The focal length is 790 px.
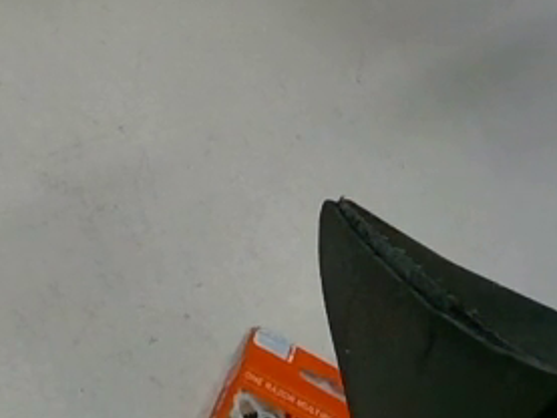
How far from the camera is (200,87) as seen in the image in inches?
19.98

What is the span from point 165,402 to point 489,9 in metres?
0.402

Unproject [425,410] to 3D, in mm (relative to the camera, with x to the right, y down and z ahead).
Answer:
(17, 24, 104)

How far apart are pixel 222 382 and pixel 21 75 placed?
217mm

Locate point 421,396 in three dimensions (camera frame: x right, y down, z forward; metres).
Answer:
(0.017, 0.023, 0.106)

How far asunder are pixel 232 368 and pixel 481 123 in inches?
10.29

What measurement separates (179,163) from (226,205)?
38 millimetres

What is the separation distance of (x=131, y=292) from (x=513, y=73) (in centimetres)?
33.9

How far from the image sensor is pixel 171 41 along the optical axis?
51.7 centimetres

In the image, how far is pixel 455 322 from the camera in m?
0.095

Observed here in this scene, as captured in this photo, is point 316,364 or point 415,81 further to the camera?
point 415,81

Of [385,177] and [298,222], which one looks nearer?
[298,222]

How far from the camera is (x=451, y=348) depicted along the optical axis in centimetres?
9.6

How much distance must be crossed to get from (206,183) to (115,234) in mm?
66

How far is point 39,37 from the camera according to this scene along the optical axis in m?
0.482

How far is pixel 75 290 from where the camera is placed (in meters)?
0.422

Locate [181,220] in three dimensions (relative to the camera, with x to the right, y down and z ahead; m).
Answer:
(-0.057, 0.006, 0.462)

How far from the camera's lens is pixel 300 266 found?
476 mm

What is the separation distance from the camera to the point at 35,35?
0.482 m

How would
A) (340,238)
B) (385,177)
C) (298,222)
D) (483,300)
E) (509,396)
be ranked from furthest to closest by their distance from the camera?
(385,177) > (298,222) > (340,238) > (483,300) > (509,396)

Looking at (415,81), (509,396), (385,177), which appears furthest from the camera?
(415,81)

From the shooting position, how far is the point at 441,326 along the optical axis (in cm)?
9.8
